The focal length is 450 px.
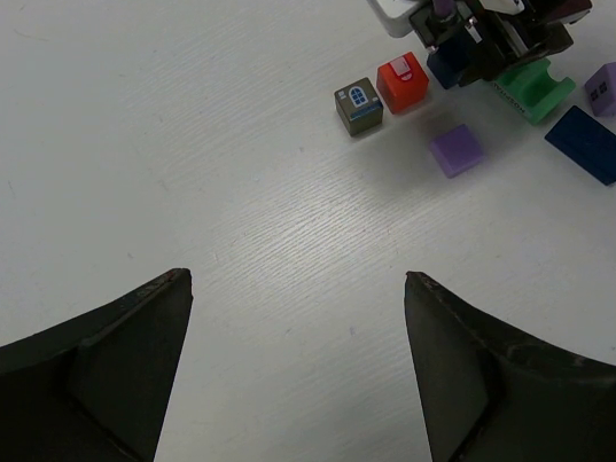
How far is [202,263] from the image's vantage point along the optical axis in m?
0.365

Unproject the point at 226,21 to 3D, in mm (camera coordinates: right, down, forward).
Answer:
(-73, -187, 400)

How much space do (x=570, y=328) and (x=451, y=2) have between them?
0.824 feet

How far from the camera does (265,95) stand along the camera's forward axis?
15.10 inches

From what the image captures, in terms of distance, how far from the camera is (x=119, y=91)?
40.0cm

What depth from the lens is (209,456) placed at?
1.109 ft

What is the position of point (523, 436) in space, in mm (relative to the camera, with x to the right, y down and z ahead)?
(31, 30, 65)

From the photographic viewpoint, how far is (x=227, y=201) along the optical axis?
14.62 inches

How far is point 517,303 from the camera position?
1.090 feet

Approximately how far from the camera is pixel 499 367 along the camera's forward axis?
0.073 metres

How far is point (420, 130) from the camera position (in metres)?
0.363

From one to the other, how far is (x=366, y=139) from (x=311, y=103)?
0.184 feet

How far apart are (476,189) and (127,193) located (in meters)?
0.286

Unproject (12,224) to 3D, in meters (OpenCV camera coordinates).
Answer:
(-0.257, -0.006, 0.390)

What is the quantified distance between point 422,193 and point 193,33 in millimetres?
247

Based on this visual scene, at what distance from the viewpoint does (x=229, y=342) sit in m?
0.351

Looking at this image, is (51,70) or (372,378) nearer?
(372,378)

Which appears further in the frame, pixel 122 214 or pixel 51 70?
pixel 51 70

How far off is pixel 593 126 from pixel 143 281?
1.214 feet

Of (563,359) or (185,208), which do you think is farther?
(185,208)

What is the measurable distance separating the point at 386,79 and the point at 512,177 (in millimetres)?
124

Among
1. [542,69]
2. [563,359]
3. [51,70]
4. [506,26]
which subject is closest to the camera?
[563,359]

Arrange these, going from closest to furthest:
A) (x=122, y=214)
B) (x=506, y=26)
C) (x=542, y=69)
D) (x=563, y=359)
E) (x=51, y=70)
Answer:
(x=563, y=359)
(x=506, y=26)
(x=542, y=69)
(x=122, y=214)
(x=51, y=70)
